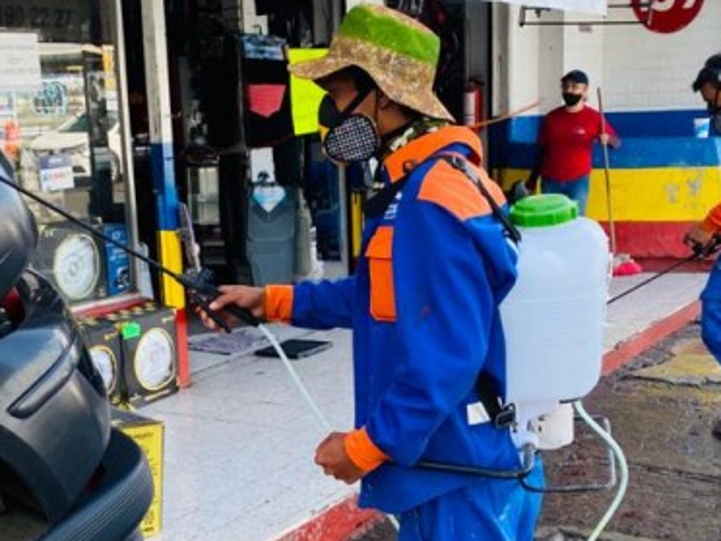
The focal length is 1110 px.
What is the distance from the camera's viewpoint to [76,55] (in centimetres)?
627

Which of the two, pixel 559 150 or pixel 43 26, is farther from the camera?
pixel 559 150

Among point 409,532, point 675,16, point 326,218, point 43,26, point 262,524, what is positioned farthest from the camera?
point 675,16

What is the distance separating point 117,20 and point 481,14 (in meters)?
4.81

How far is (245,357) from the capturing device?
7.31 meters

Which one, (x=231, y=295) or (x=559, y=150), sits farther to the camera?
(x=559, y=150)

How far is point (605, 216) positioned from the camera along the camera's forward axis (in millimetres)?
11124

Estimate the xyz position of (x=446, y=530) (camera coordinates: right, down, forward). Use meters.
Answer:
(0.20, 0.61, 2.59)

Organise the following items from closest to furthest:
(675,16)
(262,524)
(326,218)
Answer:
(262,524) → (326,218) → (675,16)

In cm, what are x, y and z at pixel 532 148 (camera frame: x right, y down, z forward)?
(160, -113, 1063)

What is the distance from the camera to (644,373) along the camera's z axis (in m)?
7.67

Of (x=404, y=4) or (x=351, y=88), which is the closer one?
(x=351, y=88)

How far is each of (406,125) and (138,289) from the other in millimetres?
4045

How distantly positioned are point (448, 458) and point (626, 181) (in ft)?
28.9

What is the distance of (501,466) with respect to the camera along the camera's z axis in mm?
2648

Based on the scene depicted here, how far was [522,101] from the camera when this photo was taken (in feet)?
34.9

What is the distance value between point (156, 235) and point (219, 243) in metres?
1.71

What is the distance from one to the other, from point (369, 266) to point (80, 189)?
3988 millimetres

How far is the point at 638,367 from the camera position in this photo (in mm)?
7845

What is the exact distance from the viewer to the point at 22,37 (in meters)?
5.95

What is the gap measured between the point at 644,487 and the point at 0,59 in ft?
12.9

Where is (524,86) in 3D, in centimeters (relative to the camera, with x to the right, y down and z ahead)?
(152, -170, 1057)

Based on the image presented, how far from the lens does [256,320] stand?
126 inches
